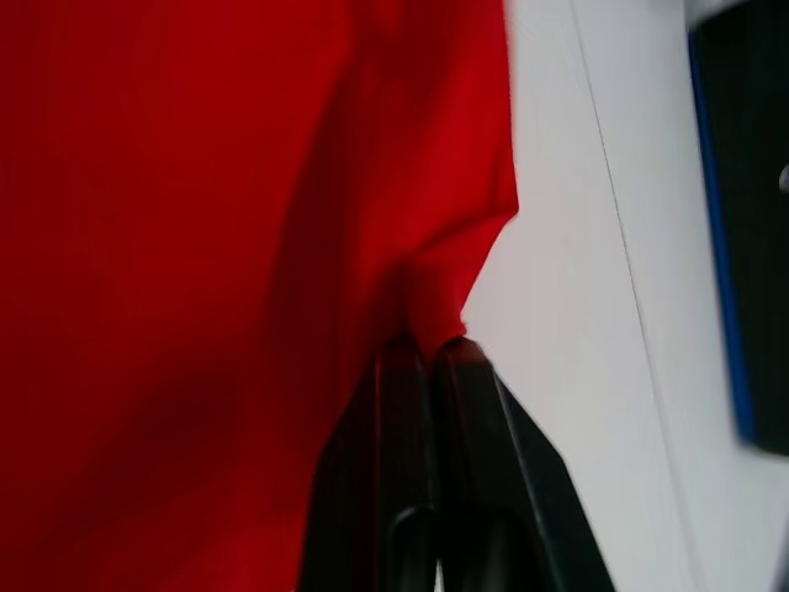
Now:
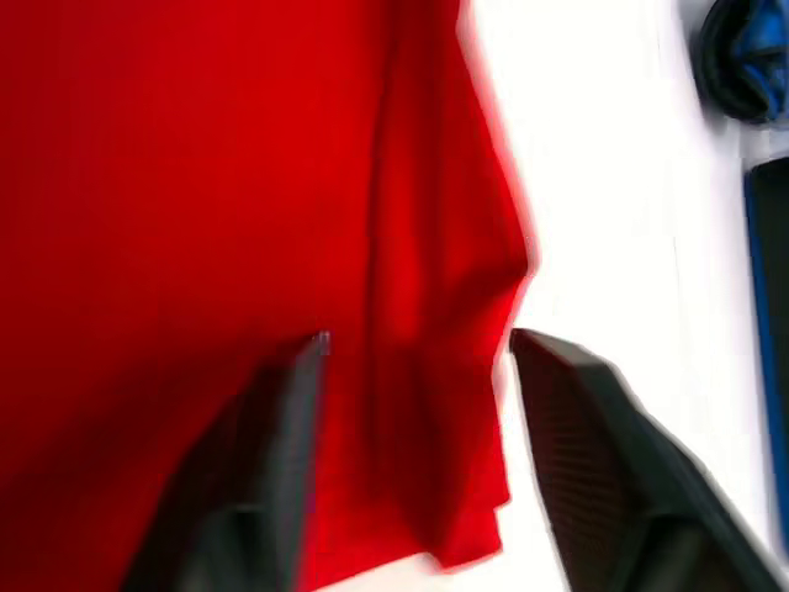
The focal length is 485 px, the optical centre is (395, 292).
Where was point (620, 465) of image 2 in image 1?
on the gripper
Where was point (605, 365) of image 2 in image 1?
on the gripper
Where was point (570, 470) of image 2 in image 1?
on the gripper
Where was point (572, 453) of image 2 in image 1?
on the gripper
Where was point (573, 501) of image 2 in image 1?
on the gripper
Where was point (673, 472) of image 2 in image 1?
on the gripper
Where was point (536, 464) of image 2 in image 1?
on the gripper
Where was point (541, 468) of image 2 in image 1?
on the gripper
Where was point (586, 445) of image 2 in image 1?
on the gripper
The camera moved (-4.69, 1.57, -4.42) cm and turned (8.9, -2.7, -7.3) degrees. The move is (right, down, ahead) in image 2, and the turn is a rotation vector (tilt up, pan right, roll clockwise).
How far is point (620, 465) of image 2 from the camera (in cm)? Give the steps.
Same point in image 1: it moves with the camera, so can't triangulate
Depth by eye ≈ 6.2 cm
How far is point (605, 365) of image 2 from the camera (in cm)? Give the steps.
Same point in image 1: it moves with the camera, so can't triangulate
Depth by eye ≈ 7.6 cm
